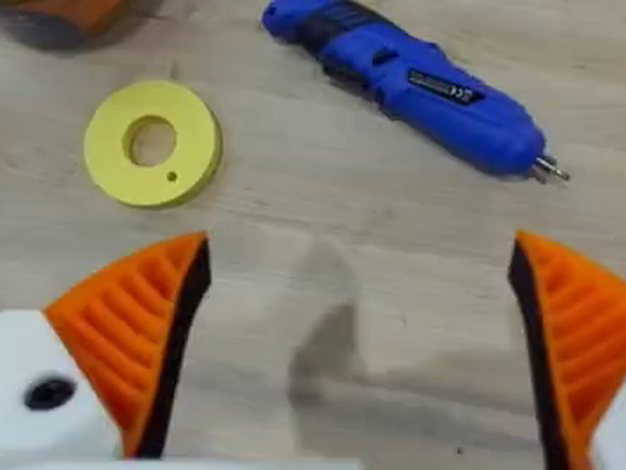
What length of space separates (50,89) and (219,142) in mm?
133

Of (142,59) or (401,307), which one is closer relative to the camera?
(401,307)

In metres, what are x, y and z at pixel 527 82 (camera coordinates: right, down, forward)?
(0.148, -0.106, 0.440)

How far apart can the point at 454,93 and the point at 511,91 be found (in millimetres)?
67

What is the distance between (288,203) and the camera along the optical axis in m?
0.438

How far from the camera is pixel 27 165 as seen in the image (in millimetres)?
457

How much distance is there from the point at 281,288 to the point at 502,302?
0.143 m

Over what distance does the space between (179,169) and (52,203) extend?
9.5 cm

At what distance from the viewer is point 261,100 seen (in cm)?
45.3

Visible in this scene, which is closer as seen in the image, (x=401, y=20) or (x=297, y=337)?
(x=297, y=337)

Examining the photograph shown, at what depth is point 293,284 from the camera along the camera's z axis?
0.427 meters

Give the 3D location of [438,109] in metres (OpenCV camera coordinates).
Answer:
(0.079, -0.079, 0.400)

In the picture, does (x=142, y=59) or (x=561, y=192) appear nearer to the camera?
(x=561, y=192)

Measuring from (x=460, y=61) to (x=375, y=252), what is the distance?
0.487 ft

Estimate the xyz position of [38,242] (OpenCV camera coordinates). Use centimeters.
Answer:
(-18.5, 0.5, 44.7)

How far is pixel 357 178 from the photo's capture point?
437 millimetres

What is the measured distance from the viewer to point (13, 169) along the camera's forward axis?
45.8cm

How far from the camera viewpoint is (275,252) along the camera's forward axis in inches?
17.02

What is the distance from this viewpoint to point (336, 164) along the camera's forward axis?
440mm

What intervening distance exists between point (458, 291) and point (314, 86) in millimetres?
172

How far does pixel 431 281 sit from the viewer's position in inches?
16.56
